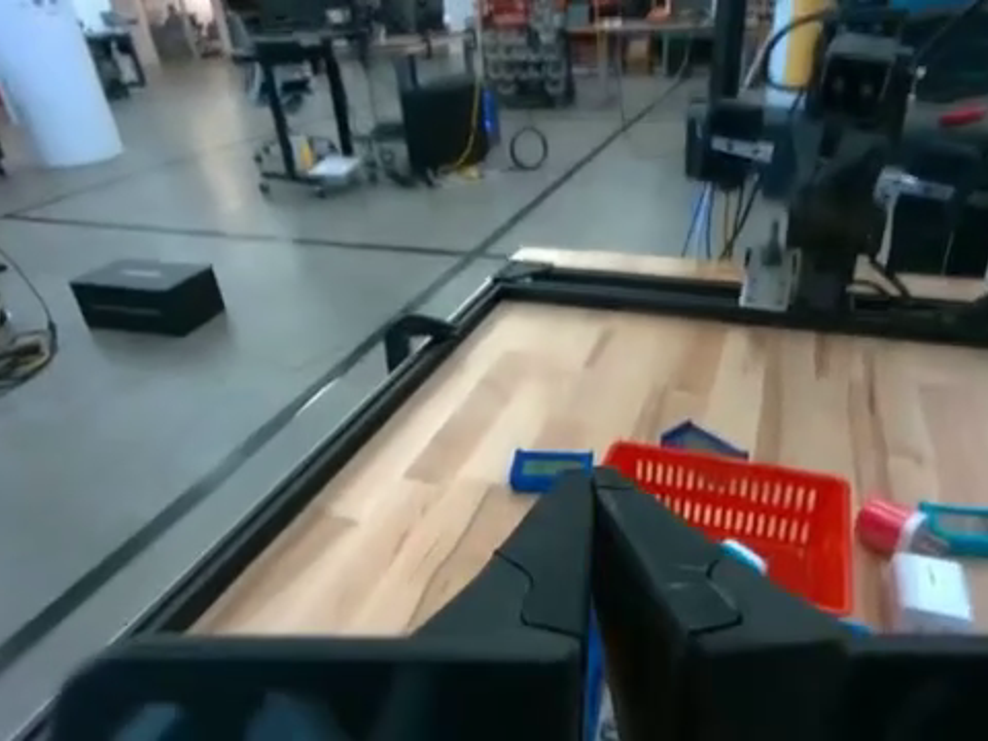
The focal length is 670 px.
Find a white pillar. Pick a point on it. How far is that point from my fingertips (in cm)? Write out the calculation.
Where the fingertips would meet: pixel (590, 493), depth ~ 11.0 cm
White pillar: pixel (25, 29), depth ~ 466.0 cm
Ahead = object depth - fingertip depth = 466.0 - 11.0 = 455.0 cm
Right of the fingertips ~ -356.7 cm
Down from the fingertips ~ -247.1 cm
Distance = sqrt(ahead**2 + right**2 + down**2) = sqrt(455.0**2 + (-356.7)**2 + (-247.1)**2) = 628.7 cm
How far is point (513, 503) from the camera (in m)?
0.505
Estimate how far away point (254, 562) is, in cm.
46.6
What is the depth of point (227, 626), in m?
0.419
